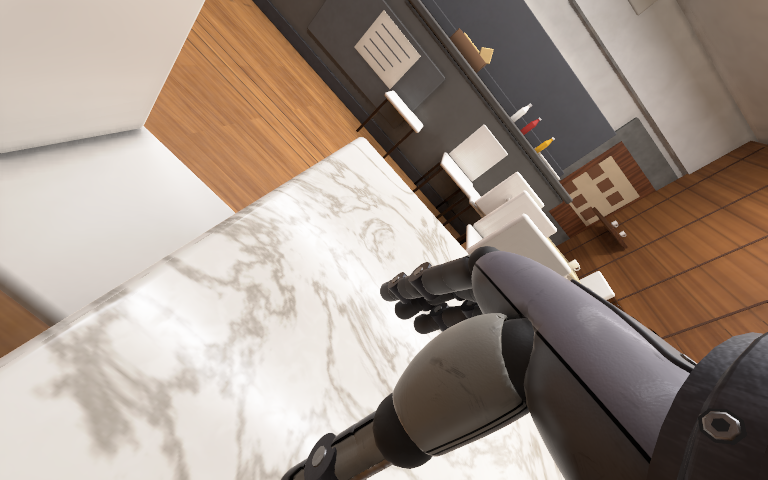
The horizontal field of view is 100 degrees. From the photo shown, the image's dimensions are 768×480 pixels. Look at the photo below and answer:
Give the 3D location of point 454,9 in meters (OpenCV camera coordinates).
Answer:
(0.740, -2.421, 3.384)

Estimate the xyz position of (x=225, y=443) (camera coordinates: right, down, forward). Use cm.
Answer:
(-14.8, 19.0, 30.0)

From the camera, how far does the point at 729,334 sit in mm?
2757

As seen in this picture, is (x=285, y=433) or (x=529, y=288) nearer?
(x=529, y=288)

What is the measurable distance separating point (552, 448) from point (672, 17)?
571.3 centimetres

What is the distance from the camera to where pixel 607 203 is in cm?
495.1

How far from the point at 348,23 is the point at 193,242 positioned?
128.18 inches

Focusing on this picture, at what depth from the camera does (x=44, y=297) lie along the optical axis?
48.8 centimetres

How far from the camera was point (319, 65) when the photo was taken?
3191 millimetres

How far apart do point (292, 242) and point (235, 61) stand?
2.28m

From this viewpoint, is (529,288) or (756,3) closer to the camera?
(529,288)

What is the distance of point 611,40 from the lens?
4.03 m

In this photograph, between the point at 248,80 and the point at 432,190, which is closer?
the point at 248,80

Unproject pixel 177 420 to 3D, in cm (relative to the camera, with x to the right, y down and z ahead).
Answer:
(-18.2, 15.9, 28.4)

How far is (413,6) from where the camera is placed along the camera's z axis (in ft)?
9.16

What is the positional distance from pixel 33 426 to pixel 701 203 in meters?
5.64

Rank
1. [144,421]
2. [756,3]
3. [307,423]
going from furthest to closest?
[756,3] → [307,423] → [144,421]

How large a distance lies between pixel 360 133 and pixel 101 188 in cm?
274.7

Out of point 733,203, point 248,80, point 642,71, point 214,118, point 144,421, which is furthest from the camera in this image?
point 642,71

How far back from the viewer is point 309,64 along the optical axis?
320.9 centimetres

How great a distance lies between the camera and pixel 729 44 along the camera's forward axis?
11.403 feet

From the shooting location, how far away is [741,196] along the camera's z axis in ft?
12.01

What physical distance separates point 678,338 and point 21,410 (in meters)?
4.19
